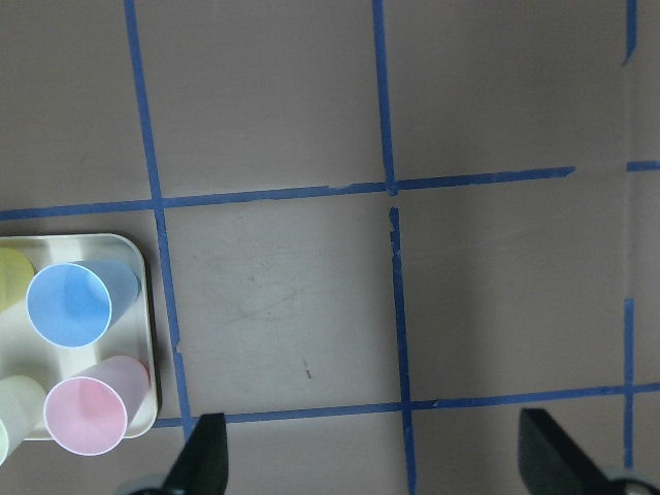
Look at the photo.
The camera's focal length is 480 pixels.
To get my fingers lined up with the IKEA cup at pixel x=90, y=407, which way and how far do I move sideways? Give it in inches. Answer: 9.6 to the left
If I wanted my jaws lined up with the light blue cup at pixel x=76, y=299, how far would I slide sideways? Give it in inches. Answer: 9.7 to the left
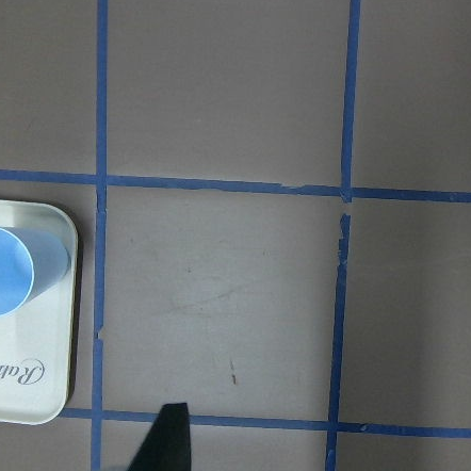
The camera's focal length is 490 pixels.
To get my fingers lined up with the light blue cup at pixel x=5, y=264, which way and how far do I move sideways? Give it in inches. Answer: 11.6 to the left
